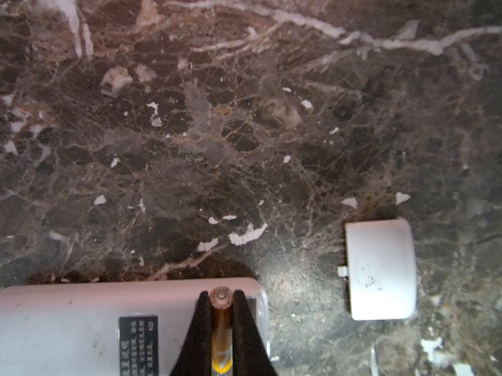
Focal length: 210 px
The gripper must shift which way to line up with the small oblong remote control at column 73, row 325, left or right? Left.
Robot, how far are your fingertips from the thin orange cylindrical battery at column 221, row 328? Approx. 9mm.
